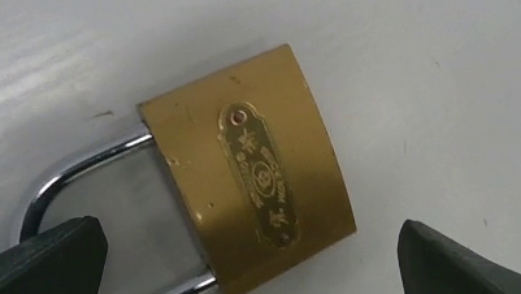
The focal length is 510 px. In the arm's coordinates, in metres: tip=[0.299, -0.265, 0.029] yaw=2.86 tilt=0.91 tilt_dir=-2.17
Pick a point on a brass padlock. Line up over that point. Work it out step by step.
Brass padlock: at (256, 173)
Going straight down, the gripper lands at: (244, 225)
Gap right in the image ≈ 0.003 m
Gap up in the image ≈ 0.015 m
Image right, in the arm's axes = (cos(yaw), sin(yaw)) = (cos(2.86), sin(2.86)) = (-0.961, 0.278)
Image up, in the arm's axes = (-sin(yaw), cos(yaw)) = (-0.278, -0.961)
Move = gap right * image right + gap up * image up = 0.003 * (-0.961, 0.278) + 0.015 * (-0.278, -0.961) = (-0.007, -0.014) m
Target = tip + move = (0.299, -0.265) + (-0.007, -0.014) = (0.292, -0.279) m
Distance to move = sqrt((-0.007)^2 + (-0.014)^2) = 0.016 m
Already lined up (within 0.02 m)? 0.016 < 0.02, so yes
